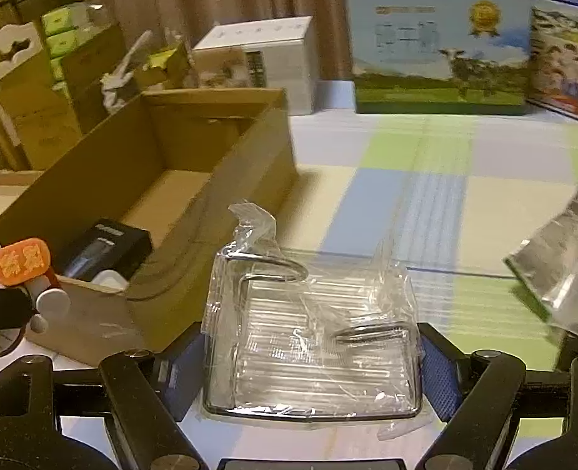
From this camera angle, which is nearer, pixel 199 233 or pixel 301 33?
pixel 199 233

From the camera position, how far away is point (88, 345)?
37.4cm

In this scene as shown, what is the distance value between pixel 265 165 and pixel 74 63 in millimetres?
974

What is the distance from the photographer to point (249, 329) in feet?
0.430

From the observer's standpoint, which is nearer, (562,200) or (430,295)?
(430,295)

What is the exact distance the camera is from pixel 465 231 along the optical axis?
0.484 meters

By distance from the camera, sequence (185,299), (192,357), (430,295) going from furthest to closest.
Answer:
(430,295)
(185,299)
(192,357)

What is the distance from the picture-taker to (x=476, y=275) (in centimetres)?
43.3

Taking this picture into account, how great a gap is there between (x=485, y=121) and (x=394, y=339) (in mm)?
622

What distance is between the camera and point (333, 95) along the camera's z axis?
78.3 centimetres

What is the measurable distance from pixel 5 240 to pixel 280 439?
1.069ft

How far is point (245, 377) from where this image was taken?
0.123 metres

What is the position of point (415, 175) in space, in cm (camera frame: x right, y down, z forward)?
(15.9, -7.5, 57.4)

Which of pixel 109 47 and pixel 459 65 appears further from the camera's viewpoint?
pixel 109 47

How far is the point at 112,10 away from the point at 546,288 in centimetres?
196.9

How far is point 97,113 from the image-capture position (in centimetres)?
128.7

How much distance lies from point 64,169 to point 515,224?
511 mm

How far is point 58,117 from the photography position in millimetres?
1193

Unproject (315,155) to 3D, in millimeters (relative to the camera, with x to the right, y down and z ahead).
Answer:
(36, -110, 644)

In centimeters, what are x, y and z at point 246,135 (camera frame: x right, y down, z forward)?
(-4.2, -9.6, 44.5)

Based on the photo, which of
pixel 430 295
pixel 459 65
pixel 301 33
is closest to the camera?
pixel 430 295

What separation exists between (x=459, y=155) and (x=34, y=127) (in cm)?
119.8

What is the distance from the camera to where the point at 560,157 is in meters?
0.559
